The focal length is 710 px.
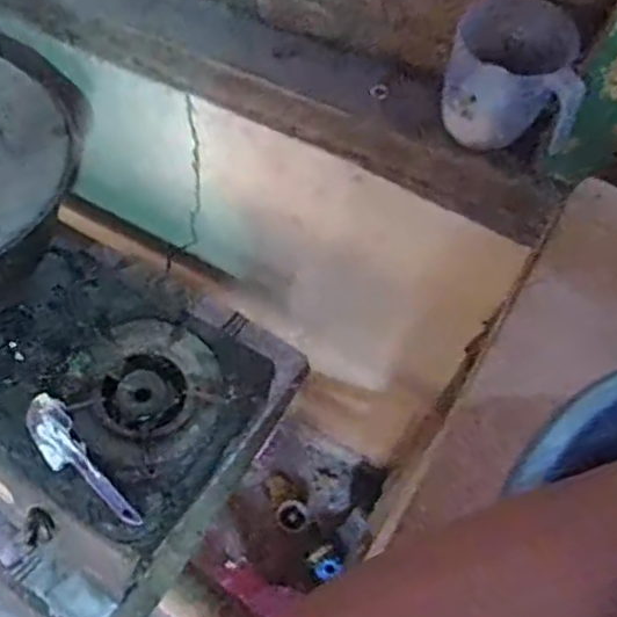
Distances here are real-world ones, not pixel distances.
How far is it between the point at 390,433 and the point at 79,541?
30.13 inches

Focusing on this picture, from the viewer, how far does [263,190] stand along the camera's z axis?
106.2cm

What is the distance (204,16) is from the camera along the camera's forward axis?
38.95 inches

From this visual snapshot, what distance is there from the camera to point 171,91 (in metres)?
1.02

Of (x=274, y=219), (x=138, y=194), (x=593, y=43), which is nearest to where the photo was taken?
(x=593, y=43)

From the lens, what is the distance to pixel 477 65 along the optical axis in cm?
83.2

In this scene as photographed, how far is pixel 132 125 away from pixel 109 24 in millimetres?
173

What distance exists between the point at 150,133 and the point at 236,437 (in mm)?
497

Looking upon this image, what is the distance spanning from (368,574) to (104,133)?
87.1 cm

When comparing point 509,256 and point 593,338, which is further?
point 509,256

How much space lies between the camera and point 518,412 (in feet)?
1.91

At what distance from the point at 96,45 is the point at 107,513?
67.0cm

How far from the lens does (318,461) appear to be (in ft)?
5.10

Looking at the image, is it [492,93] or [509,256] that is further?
[509,256]

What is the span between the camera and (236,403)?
1.00 m

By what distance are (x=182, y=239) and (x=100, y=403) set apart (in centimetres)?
40.0

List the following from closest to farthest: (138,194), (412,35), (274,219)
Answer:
(412,35) → (274,219) → (138,194)

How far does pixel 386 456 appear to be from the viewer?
150.7 centimetres

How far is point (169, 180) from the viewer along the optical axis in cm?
117.5

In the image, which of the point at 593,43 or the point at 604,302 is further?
the point at 593,43

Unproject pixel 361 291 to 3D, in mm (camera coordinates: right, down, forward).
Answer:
(75, -27, 1122)

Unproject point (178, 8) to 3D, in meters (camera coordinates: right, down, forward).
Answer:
(-0.187, -0.423, 0.982)

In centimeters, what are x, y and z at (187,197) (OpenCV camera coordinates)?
(-20.9, -18.8, 118.6)
